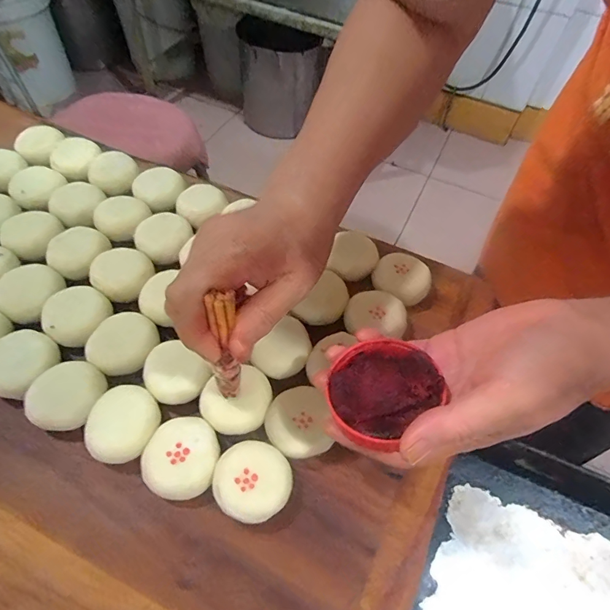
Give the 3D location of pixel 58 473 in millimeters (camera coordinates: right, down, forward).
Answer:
(-163, 111, 269)

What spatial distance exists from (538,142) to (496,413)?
428 mm

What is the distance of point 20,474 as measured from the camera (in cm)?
26.8

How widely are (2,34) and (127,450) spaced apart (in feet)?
4.957

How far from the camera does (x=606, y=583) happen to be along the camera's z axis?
0.388m

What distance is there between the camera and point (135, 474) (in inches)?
10.74

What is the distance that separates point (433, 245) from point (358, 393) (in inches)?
61.58

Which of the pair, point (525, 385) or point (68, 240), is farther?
point (68, 240)

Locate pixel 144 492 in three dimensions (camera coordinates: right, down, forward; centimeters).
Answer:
(-10.5, 12.3, 26.8)

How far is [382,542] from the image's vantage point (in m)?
0.263

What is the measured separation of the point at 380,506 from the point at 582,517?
0.282 metres

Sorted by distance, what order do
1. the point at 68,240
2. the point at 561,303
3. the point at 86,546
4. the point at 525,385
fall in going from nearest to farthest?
1. the point at 525,385
2. the point at 561,303
3. the point at 86,546
4. the point at 68,240

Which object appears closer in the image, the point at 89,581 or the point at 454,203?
the point at 89,581

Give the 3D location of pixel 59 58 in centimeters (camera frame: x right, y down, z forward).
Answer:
(-86.8, -87.3, 144.5)

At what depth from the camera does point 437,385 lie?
0.226m

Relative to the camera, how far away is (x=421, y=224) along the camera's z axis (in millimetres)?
1692

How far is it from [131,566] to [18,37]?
1612 millimetres

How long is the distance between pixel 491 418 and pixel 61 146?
0.467 metres

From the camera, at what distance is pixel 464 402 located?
0.656ft

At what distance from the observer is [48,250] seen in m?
0.352

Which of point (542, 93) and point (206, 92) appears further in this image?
point (206, 92)

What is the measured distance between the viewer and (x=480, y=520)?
414 mm

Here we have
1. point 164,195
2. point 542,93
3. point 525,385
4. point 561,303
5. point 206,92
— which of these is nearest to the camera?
point 525,385
